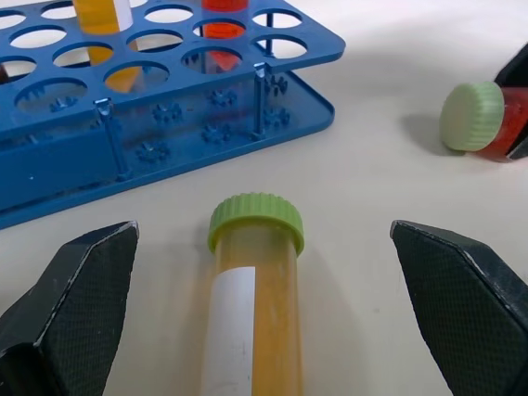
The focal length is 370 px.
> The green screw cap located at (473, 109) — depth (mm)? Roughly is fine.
172 mm
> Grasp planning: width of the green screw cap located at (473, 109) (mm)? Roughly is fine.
30 mm
